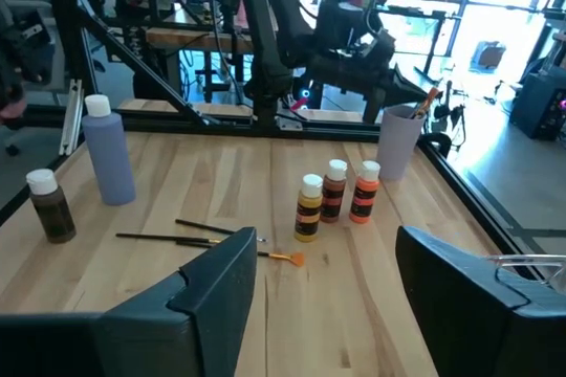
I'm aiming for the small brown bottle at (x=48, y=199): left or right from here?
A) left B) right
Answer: A)
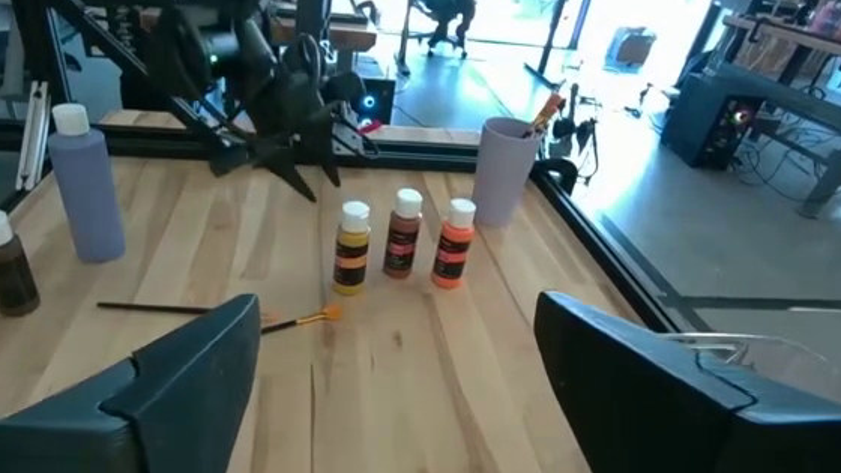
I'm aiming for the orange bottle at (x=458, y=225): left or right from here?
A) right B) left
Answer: A)
